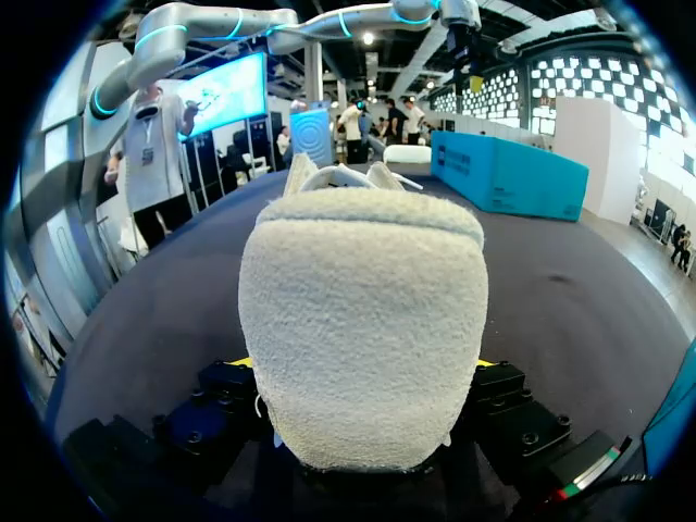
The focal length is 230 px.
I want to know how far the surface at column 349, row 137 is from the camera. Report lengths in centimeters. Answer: 311.0
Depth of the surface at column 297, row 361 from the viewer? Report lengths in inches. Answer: 2.1
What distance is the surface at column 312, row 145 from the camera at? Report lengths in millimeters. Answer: 2832
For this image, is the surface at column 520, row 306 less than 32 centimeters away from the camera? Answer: Yes.
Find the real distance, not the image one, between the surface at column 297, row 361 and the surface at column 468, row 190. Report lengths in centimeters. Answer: 46.7
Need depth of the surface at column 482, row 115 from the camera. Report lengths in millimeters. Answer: 5015
